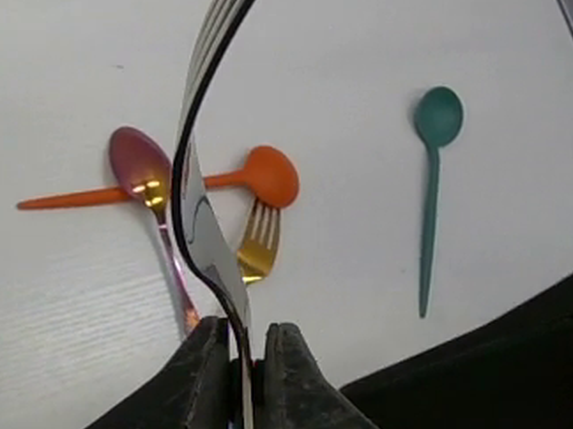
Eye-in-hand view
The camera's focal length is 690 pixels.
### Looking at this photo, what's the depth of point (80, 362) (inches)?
13.7 in

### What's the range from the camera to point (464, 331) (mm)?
485 mm

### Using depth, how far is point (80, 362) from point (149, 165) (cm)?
11.4 cm

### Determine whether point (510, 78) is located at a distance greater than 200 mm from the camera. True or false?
True

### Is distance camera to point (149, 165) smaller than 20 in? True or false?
True

